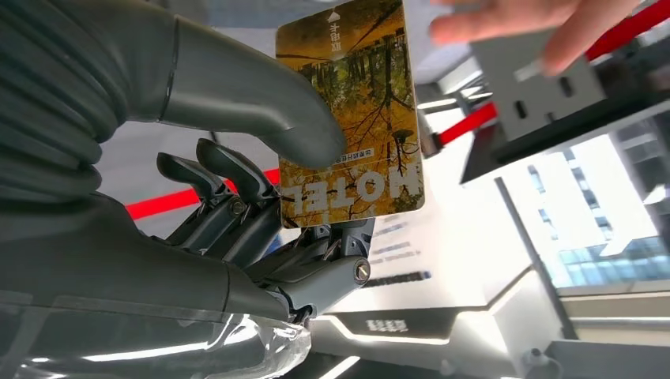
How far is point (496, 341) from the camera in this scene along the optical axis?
2811 mm

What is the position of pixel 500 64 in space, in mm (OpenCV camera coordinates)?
(404, -308, 850)

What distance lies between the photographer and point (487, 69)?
87.4cm

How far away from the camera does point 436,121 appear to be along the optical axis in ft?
10.80

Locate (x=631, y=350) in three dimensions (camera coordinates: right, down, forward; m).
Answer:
(2.277, 1.228, 2.666)

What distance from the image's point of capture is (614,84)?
730mm

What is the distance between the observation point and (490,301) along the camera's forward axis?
9.369ft

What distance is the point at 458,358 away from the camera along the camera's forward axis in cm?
310.6

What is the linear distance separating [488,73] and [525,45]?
9.9 cm

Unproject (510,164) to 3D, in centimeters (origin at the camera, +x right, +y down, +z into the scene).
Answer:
(41.8, -6.2, 83.0)

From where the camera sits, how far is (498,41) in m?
0.85

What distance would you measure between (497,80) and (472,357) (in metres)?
2.85

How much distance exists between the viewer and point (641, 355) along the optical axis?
8.611 feet

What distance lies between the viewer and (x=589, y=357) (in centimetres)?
286.2

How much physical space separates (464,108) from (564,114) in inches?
116.97
